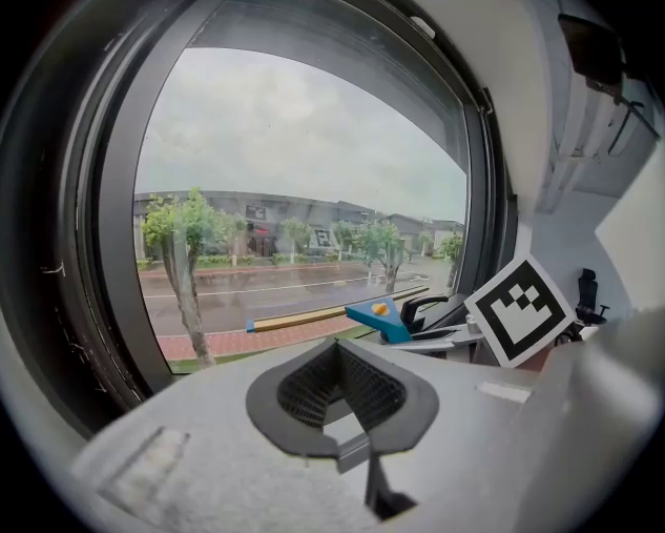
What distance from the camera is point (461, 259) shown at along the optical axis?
18.48 inches

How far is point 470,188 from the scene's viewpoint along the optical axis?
0.42m

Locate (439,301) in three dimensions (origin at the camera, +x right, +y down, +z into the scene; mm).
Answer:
(221, 73, 289)

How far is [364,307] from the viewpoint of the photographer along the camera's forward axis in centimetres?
22.3

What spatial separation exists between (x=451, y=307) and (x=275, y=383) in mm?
491

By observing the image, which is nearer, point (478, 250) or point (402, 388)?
point (402, 388)

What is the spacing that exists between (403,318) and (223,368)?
0.942 ft

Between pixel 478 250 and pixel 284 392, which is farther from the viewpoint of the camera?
pixel 478 250

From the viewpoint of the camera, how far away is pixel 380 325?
197mm

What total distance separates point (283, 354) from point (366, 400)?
0.05 m

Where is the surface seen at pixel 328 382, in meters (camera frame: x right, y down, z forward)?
(-0.003, 0.077, 0.093)

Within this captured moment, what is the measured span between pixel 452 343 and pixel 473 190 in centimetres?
58.4

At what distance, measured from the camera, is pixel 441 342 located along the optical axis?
4.73 inches

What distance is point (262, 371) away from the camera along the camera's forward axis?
0.06m

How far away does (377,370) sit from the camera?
0.07 meters

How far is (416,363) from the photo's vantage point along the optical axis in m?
0.07

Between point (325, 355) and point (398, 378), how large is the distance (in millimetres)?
47

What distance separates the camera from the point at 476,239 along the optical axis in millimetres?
422

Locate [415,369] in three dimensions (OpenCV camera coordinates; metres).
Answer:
(0.039, 0.049, 0.063)
